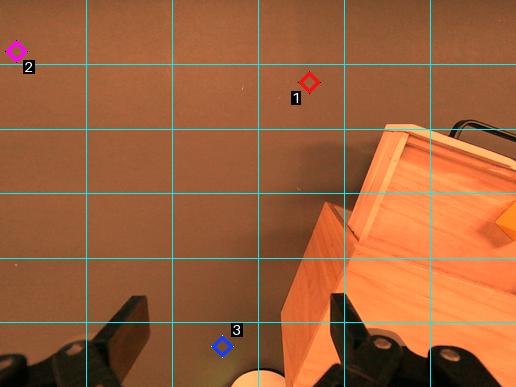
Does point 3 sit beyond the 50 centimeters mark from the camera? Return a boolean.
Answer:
True
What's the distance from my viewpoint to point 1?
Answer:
53.0 centimeters.
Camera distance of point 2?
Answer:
52.7 centimeters.
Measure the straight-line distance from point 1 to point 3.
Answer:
56.7 centimeters.
